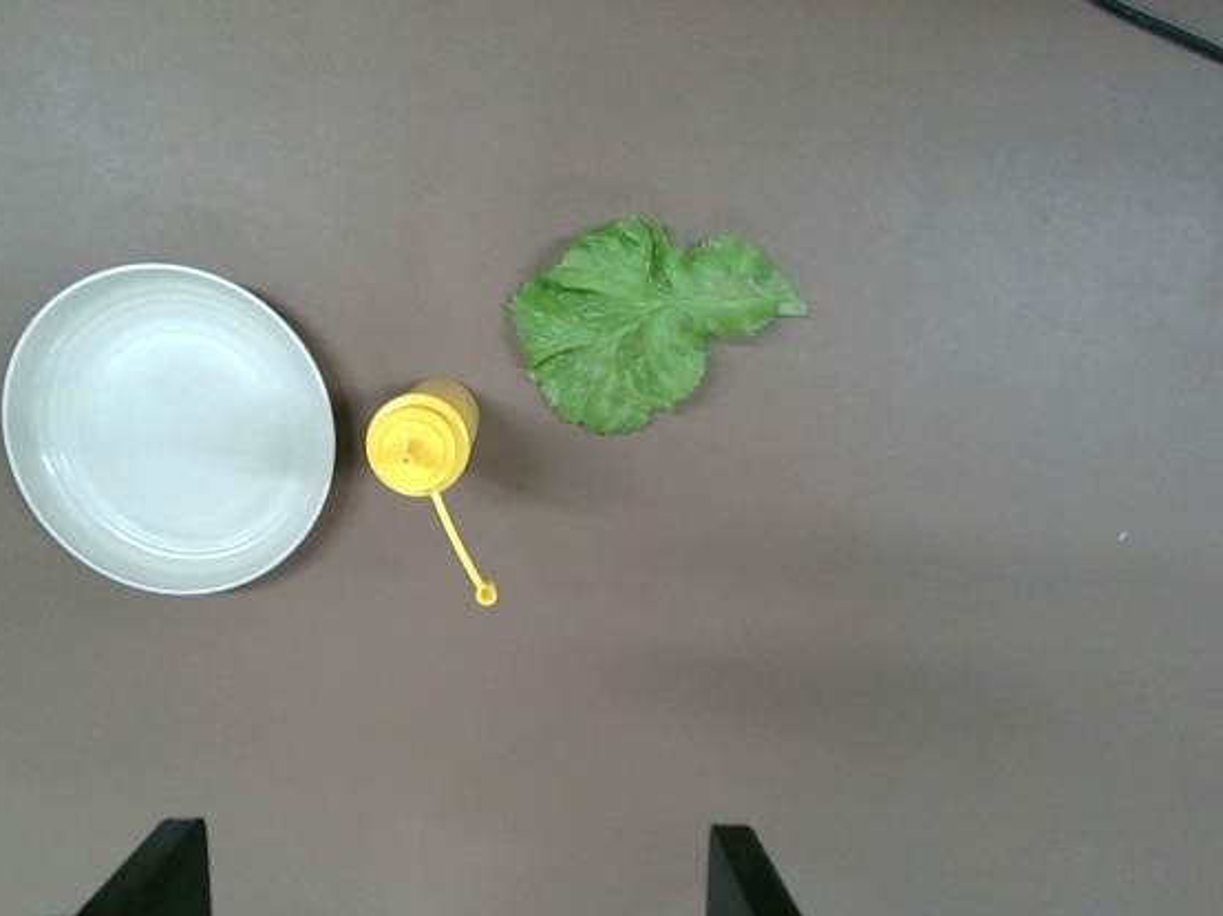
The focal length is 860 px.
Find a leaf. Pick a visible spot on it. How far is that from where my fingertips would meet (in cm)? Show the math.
Where the fingertips would meet: pixel (465, 844), depth ~ 16.4 cm
Leaf: pixel (617, 325), depth ~ 50.7 cm
Forward = object depth - fingertip depth = 50.7 - 16.4 = 34.3 cm
Right of the fingertips ~ 6.7 cm
Down from the fingertips ~ -18.3 cm
Straight-line distance = sqrt(forward**2 + right**2 + down**2) = sqrt(34.3**2 + 6.7**2 + (-18.3)**2) = 39.4 cm
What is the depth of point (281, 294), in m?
0.510
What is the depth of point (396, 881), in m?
0.609
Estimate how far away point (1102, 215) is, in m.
0.499
